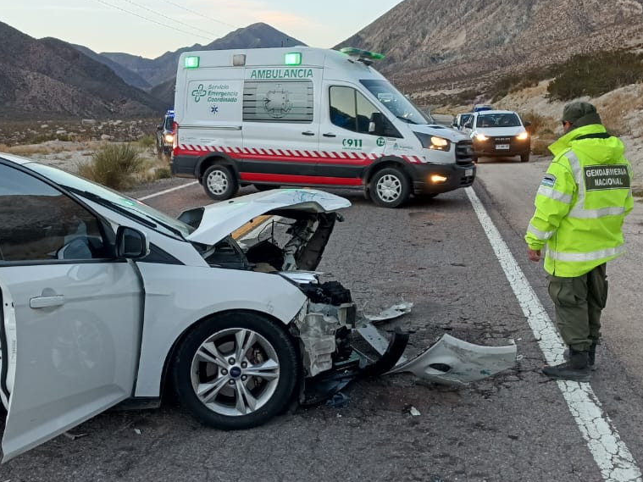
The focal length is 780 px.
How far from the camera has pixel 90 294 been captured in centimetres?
367

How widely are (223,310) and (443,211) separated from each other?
30.0ft

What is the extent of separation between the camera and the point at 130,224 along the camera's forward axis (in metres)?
4.09

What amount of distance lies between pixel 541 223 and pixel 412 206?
845 cm

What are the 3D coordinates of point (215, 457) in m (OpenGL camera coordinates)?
(-0.53, -1.08, -3.81)

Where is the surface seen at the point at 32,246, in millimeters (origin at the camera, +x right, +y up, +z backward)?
(-1444, -24, -3770)

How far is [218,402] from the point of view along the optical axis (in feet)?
13.6

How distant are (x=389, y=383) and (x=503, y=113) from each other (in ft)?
65.9

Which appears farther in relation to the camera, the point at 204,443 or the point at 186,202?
the point at 186,202

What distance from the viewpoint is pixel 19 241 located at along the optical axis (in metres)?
3.73

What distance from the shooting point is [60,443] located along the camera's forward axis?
3.96 metres

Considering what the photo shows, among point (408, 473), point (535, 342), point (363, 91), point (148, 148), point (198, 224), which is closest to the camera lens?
point (408, 473)

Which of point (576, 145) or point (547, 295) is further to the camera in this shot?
point (547, 295)

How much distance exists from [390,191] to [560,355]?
7.74 m

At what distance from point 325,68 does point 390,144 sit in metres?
1.63

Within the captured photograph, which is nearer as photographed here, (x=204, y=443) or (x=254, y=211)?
(x=204, y=443)

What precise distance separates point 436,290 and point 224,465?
3856mm

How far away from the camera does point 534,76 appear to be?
55.7 meters

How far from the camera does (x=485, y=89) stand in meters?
74.1

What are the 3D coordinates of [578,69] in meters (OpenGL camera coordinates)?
(13.89, 9.34, -43.97)

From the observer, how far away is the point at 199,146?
45.2 ft

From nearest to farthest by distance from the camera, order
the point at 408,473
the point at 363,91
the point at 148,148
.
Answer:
the point at 408,473 < the point at 363,91 < the point at 148,148

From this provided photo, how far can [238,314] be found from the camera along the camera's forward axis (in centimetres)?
406
